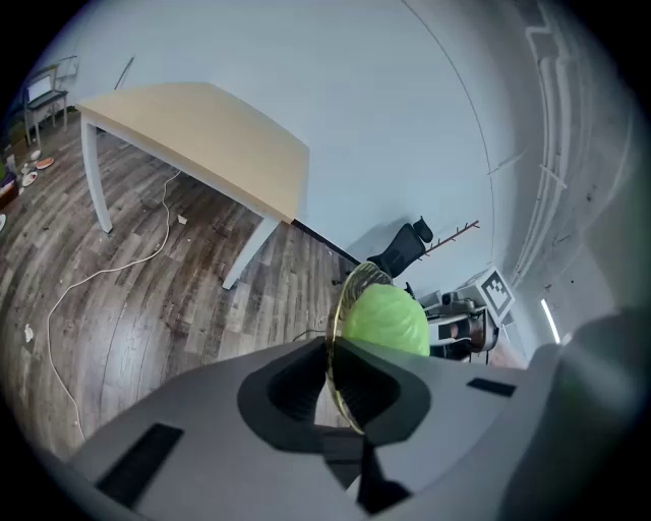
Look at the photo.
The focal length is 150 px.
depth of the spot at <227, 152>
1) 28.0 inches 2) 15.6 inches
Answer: 2
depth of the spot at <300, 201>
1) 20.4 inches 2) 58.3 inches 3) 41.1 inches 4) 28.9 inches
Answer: 2
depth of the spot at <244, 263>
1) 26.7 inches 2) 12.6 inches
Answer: 1
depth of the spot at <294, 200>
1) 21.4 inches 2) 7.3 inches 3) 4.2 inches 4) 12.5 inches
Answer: 1
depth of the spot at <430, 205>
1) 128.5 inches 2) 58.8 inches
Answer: 2
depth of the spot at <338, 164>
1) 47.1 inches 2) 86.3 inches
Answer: 1
